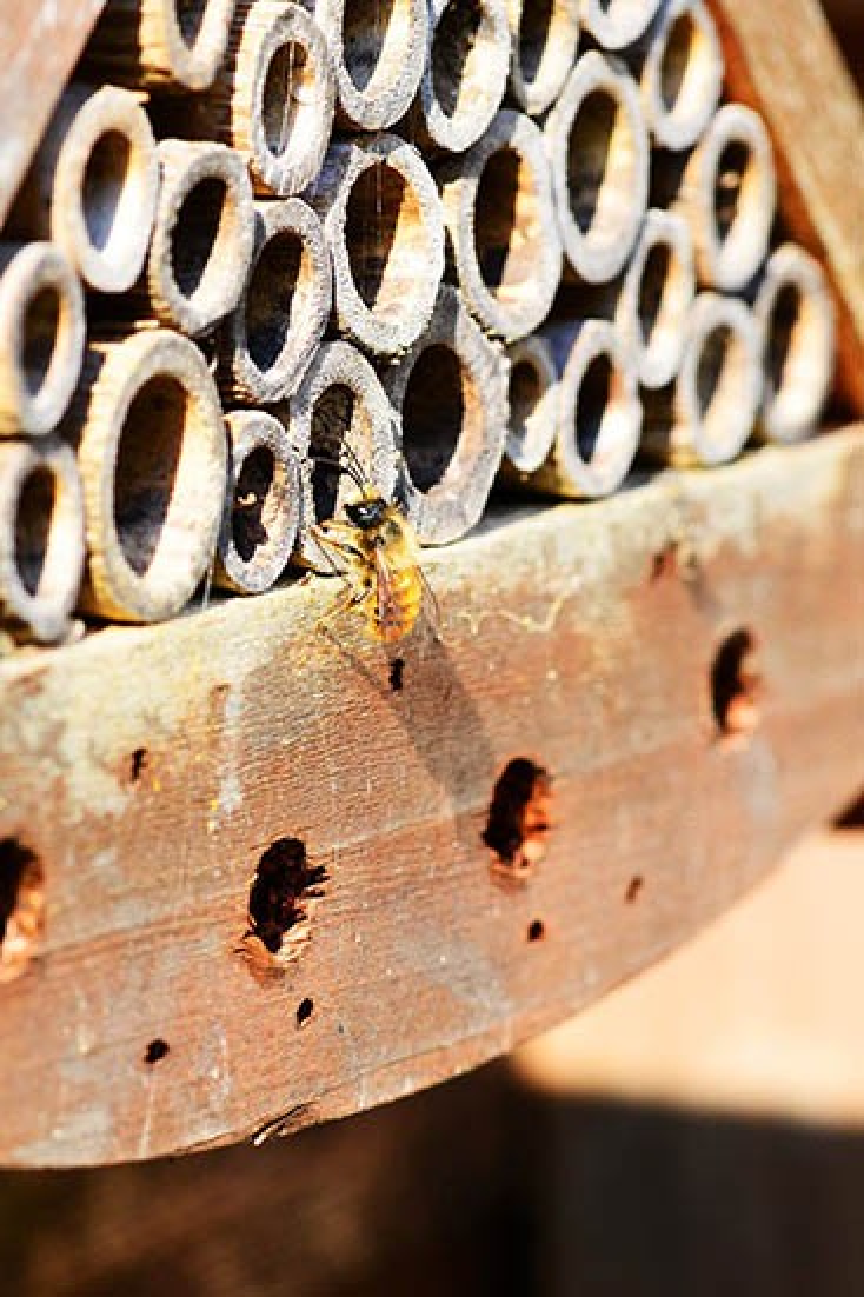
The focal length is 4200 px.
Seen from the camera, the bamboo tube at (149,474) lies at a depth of 22.1 centimetres.
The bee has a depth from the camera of 22.9 centimetres.
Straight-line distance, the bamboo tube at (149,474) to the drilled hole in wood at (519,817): 4.6 centimetres.
